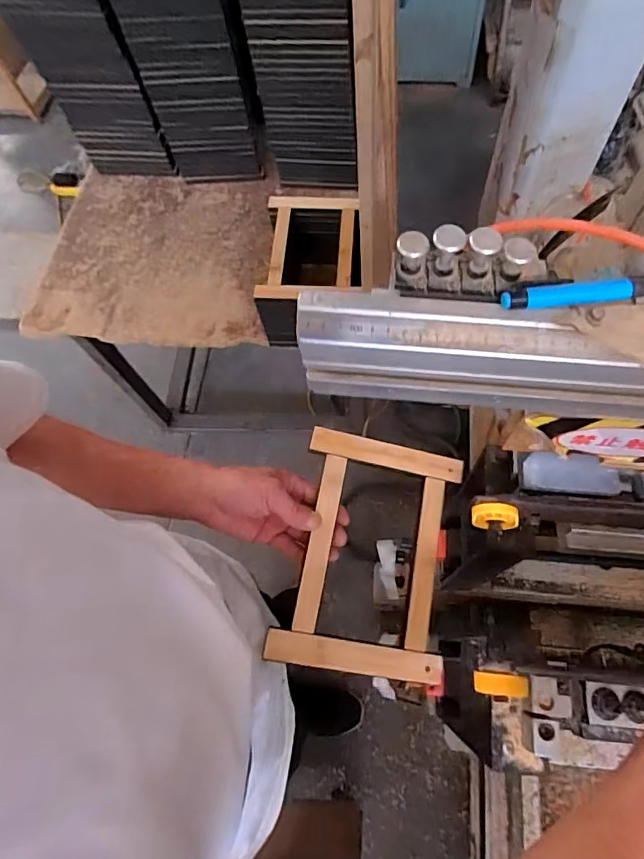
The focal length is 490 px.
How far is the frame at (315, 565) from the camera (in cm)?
52.5
